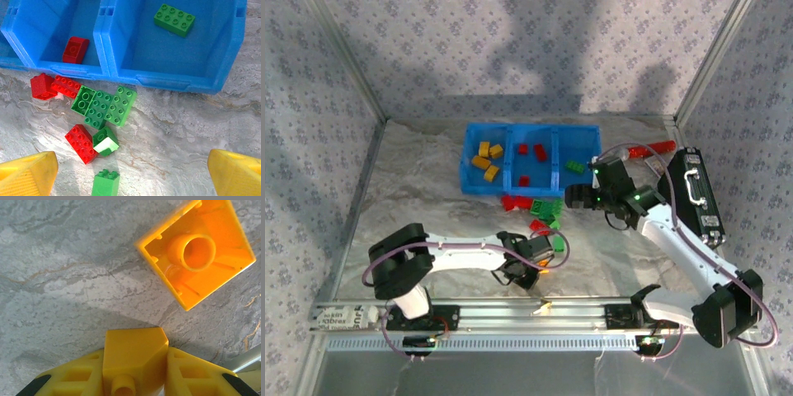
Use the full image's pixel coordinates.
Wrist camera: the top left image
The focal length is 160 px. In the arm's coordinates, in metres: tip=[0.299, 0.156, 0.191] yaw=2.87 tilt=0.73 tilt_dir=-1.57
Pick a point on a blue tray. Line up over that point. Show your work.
Blue tray: pixel (163, 79)
Going straight down, the gripper lands at: (158, 145)
Error right in the image ~ 0.017 m
Error up in the image ~ 0.091 m
Image right, in the arm's axes = (cos(yaw), sin(yaw)) = (cos(2.87), sin(2.87)) = (-0.963, 0.268)
Image up, in the arm's axes = (-sin(yaw), cos(yaw)) = (-0.268, -0.963)
Move = error right * image right + error up * image up = 0.017 * (-0.963, 0.268) + 0.091 * (-0.268, -0.963) = (-0.041, -0.083) m
Target = tip + move = (0.299, 0.156) + (-0.041, -0.083) = (0.258, 0.073) m
Distance to move = sqrt((-0.041)**2 + (-0.083)**2) = 0.093 m
Lined up before moving (within 0.02 m)? 0.093 >= 0.02, so no
